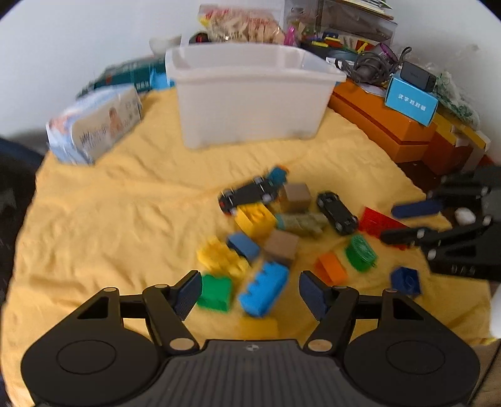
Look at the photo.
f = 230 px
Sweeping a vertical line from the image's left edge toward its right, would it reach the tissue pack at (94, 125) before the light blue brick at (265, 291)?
yes
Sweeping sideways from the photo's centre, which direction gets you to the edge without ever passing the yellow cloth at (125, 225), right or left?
right
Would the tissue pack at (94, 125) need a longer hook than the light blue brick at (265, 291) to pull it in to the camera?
yes
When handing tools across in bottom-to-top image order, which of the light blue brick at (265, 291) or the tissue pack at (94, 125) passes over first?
the light blue brick
